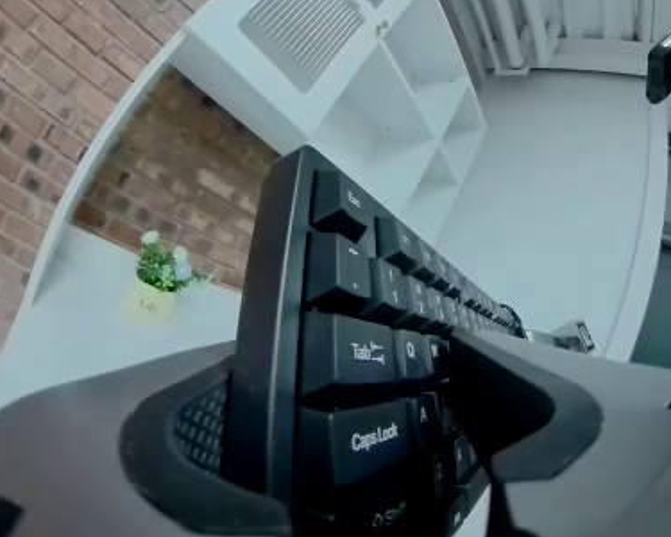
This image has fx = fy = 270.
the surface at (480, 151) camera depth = 129.3 centimetres
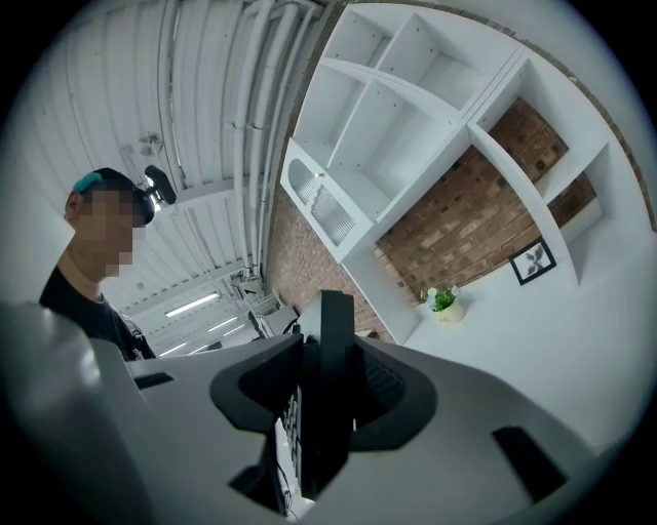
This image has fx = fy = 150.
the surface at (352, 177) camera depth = 66.4 centimetres
